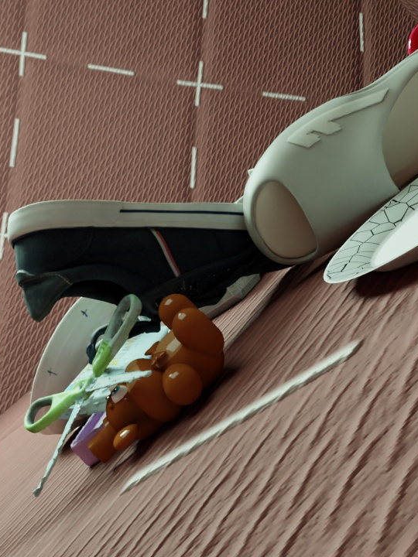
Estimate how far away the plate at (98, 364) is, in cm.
79.0
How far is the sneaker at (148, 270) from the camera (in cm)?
63.4
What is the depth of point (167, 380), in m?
0.486
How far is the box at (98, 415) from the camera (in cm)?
66.5
